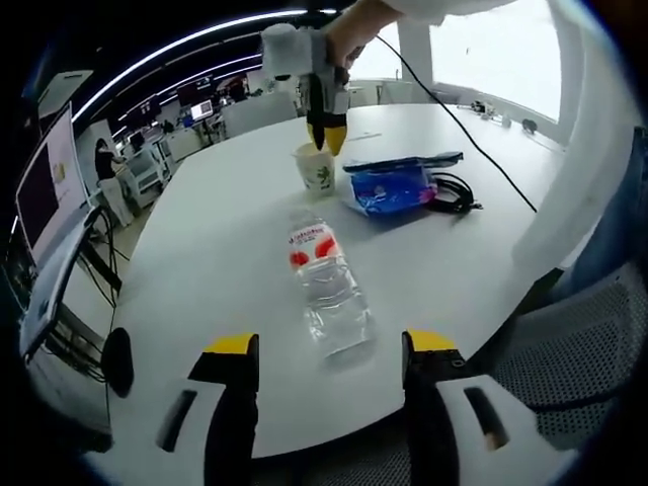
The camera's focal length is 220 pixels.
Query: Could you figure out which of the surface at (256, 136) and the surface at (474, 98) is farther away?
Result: The surface at (474, 98) is deeper.
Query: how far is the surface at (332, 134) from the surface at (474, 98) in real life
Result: That's roughly 256.6 centimeters.
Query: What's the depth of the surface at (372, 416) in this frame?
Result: 12.4 centimeters from the camera.
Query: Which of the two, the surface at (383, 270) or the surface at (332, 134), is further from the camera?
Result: It would be the surface at (332, 134).
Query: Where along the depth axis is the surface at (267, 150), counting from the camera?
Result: About 61.9 centimeters.
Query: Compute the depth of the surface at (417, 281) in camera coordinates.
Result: About 21.5 centimeters.
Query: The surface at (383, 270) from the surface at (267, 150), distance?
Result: ~56.5 centimeters
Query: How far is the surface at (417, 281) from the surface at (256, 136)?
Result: Best guess: 89.3 centimeters.
